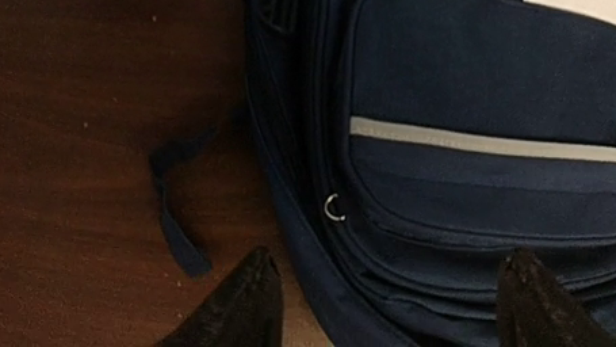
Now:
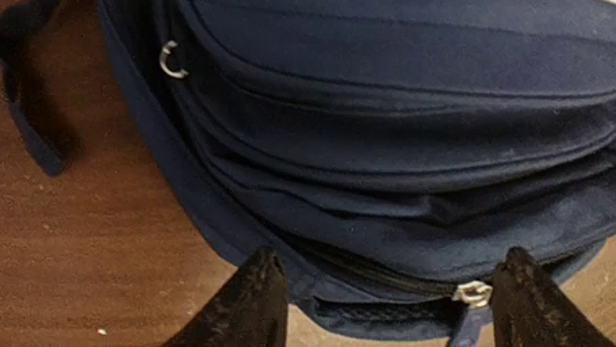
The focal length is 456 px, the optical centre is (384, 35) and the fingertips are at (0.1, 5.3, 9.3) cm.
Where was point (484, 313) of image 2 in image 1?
out of view
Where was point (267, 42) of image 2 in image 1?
[406, 201]
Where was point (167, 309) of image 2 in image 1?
out of view
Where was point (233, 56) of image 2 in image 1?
[384, 210]
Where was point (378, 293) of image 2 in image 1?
out of view
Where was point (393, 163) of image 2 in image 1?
[482, 283]
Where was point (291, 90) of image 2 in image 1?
[418, 233]
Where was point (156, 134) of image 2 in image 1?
[313, 258]
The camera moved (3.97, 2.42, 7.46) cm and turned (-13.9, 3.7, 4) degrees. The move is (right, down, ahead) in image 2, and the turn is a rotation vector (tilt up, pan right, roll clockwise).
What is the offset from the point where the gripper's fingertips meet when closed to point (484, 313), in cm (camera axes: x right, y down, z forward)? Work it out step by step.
Same point in image 1: out of view, so can't triangulate
Depth ≈ 14.6 cm
Right of the camera ≈ 3.7 cm
Down from the camera ≈ 10.3 cm
Offset = (right, down, depth) - fingertips = (3.7, 10.3, 14.6) - (0.1, 5.3, 9.3) = (3.6, 5.0, 5.3) cm
Between the fingers? no
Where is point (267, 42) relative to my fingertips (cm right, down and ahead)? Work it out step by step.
Same point in image 1: (406, 201)
Lens distortion: small
Without the rotation = (406, 201) rotated by (13.9, -3.7, -4) degrees = (383, 83)
Shift in x = 383 - 267 = 116 px
Pixels from centre = 383 - 384 = -1 px
Depth = (focal length · move right - pixels from centre · move ahead) / shift = (456 · 3.97 - (-1) · 7.46) / 116 = (1810.32 - (-7.46)) / 116 = 1817.78 / 116 = 15.7 cm
Right of the camera = (x - centre x) · depth / focal length = (267 - 384) · 15.7 / 456 = -4.0 cm
Down from the camera = (y - centre y) · depth / focal length = (42 - 35) · 15.7 / 456 = 0.2 cm
Offset = (right, down, depth) - fingertips = (-4.0, 0.2, 15.7) - (0.1, 5.3, 9.3) = (-4.1, -5.1, 6.4) cm
Between the fingers? no
